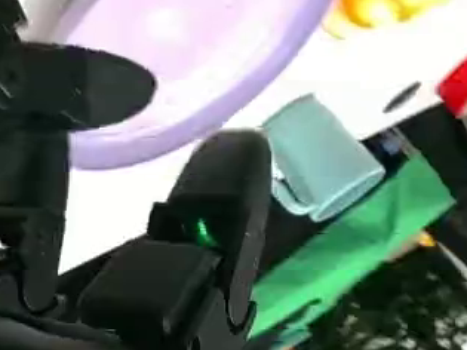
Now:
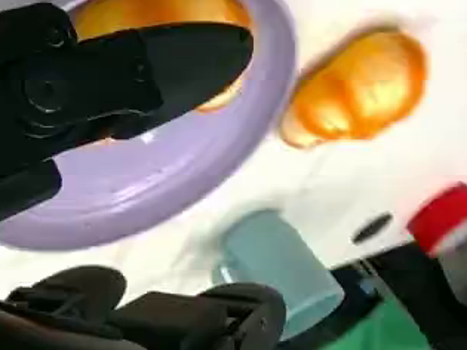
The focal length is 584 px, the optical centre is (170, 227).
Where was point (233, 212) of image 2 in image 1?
[276, 104]
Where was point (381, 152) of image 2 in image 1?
[421, 30]
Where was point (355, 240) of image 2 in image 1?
[385, 111]
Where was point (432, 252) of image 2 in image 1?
[459, 114]
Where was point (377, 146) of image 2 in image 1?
[417, 25]
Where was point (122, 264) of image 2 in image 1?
[176, 164]
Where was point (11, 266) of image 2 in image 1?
[81, 180]
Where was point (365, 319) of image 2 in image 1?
[392, 180]
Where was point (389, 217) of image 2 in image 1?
[418, 85]
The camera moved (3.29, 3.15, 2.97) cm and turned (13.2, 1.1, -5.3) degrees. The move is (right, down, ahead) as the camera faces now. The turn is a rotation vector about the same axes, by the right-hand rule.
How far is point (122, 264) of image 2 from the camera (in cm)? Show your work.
Match in image 1: (176, 164)
Lens distortion: small
With the camera's turn undone = (176, 164) rotated by (-13.2, -1.1, 5.3) degrees = (164, 299)
Parallax in x = 164 − 122 = 42 px
Pixels from centre = 164 − 170 = -6 px
Depth = (focal length × move right − pixels from centre × move ahead) ÷ parallax = (584 × 3.29 − (-6) × 2.97) ÷ 42 = (1921.36 − (-17.82)) ÷ 42 = 1939.18 ÷ 42 = 46.2 cm
